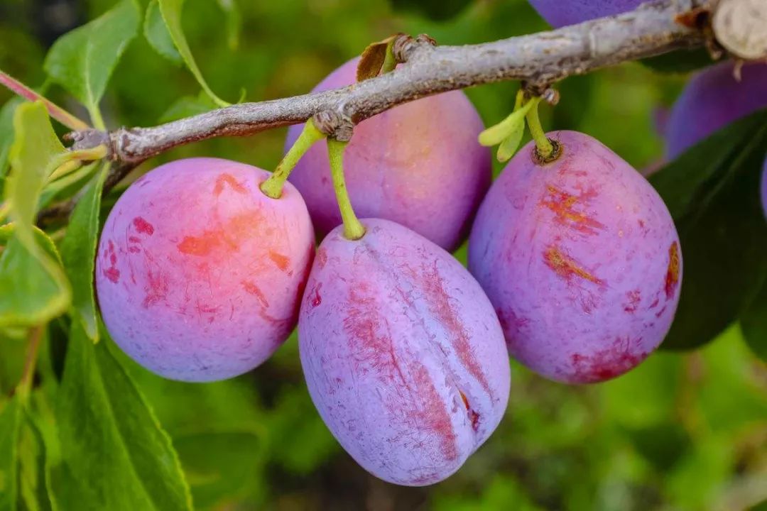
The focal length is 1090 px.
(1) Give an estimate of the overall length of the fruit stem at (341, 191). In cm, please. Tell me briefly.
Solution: Probably 2.0 centimetres.
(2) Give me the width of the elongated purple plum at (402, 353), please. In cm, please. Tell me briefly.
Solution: 3.7 centimetres wide.
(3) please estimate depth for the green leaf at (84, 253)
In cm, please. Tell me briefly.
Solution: The camera is 21.5 centimetres from the green leaf at (84, 253).
